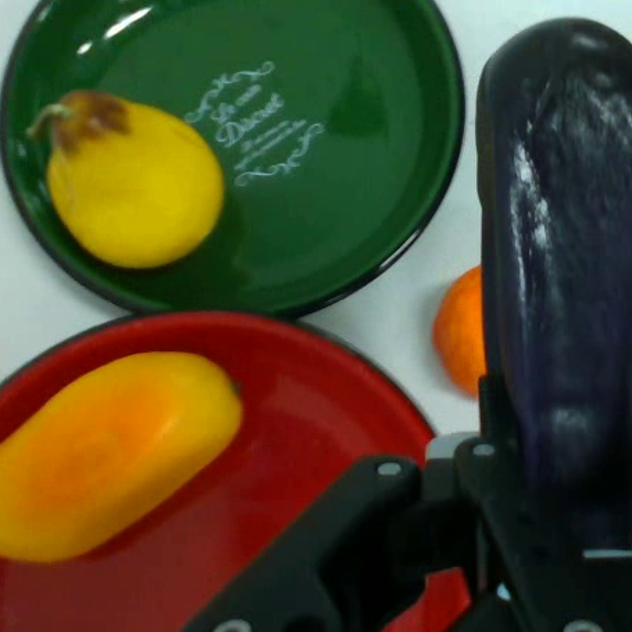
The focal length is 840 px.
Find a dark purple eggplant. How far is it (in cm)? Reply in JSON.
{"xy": [566, 121], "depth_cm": 15.5}
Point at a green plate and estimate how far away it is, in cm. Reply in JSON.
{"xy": [322, 93], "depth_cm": 43.1}
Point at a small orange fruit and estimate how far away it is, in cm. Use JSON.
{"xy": [459, 339], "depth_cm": 36.3}
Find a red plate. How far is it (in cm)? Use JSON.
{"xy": [322, 409], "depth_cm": 38.3}
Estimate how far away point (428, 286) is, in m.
0.410
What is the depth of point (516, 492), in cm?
12.8
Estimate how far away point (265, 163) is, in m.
0.422
